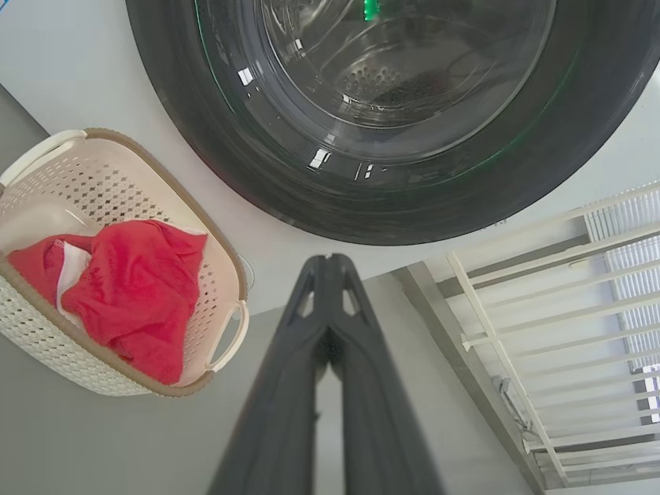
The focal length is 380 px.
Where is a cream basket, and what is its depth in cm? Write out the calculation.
Pixel: (87, 181)
Endpoints: (29, 353), (188, 195)
Apparent span = sqrt((188 - 29)^2 + (353 - 195)^2) = 224 px
Real span: about 25.7 cm
Distance = focal length * real span / apparent span = 380 * 25.7 / 224 = 43.6 cm
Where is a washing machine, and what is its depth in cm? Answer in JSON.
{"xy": [601, 31], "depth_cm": 33.1}
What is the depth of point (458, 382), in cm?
178.0
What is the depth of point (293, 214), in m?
0.50
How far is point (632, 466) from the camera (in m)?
2.11
